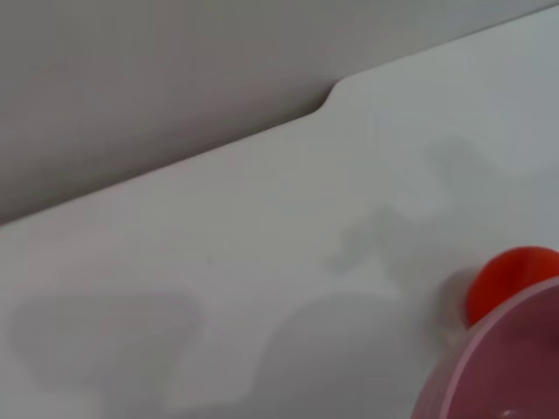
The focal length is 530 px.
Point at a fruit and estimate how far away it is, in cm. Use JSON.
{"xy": [511, 281], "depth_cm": 33.6}
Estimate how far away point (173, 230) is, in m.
0.355
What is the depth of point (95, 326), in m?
0.309
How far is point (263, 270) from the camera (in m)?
0.350
